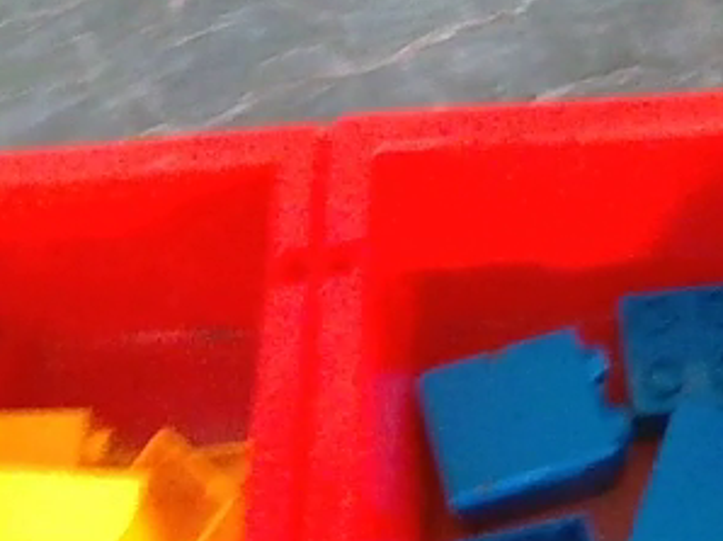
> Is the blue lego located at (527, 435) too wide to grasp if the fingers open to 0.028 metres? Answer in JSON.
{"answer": true}
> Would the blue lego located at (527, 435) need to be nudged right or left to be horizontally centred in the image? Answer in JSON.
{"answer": "left"}
